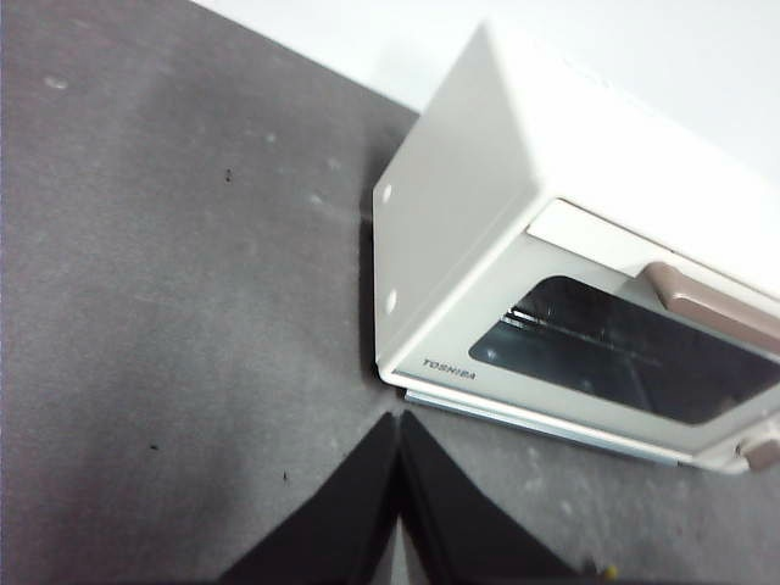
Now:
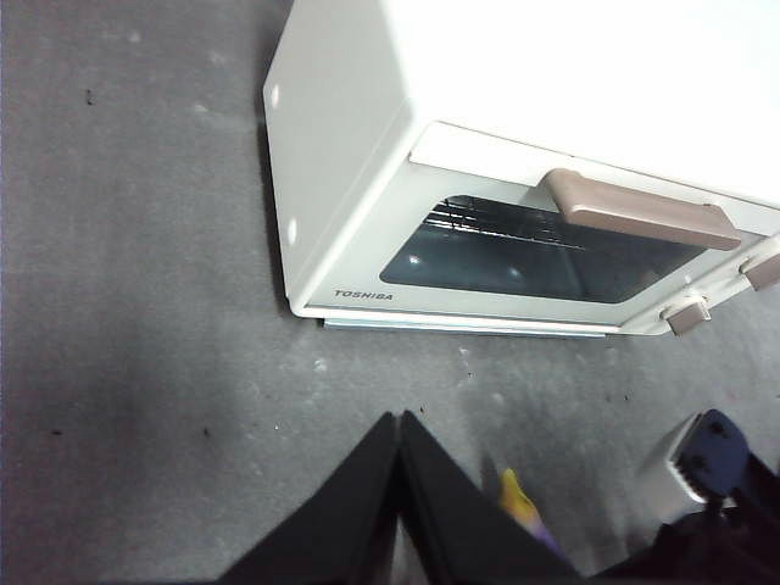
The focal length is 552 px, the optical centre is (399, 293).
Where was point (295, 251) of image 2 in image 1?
[390, 319]
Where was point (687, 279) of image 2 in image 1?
[765, 413]
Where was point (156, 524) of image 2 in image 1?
[228, 556]
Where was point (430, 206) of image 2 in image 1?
[533, 283]
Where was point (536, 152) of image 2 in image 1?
[640, 242]
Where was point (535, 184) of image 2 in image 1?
[635, 275]
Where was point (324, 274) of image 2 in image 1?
[419, 341]
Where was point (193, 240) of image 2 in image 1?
[295, 303]
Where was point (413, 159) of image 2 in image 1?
[531, 231]
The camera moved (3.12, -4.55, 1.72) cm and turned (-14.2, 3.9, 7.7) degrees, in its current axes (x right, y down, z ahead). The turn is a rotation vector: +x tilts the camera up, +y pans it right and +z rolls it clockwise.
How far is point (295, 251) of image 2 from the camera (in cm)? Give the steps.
Match in image 1: (390, 319)
Lens distortion: small
With the camera's turn undone = (390, 319) rotated by (14.2, -3.9, -7.7) degrees = (346, 184)
Disparity in y = 184 - 251 = -67 px
Pixels from centre = 184 - 293 = -109 px
Depth = (focal length * move down - pixels from centre * move ahead) / disparity = (552 * (-4.55) - (-109) * 1.72) / (-67) = (-2511.6 - (-187.48)) / (-67) = -2324.12 / (-67) = 34.7 cm
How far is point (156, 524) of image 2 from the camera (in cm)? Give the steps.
Match in image 1: (228, 556)
Lens distortion: small
With the camera's turn undone = (228, 556) rotated by (14.2, -3.9, -7.7) degrees = (228, 428)
Disparity in y = 428 - 524 = -96 px
Pixels from centre = 428 - 293 = 135 px
Depth = (focal length * move down - pixels from centre * move ahead) / disparity = (552 * (-4.55) - 135 * 1.72) / (-96) = (-2511.6 - 232.2) / (-96) = -2743.8 / (-96) = 28.6 cm
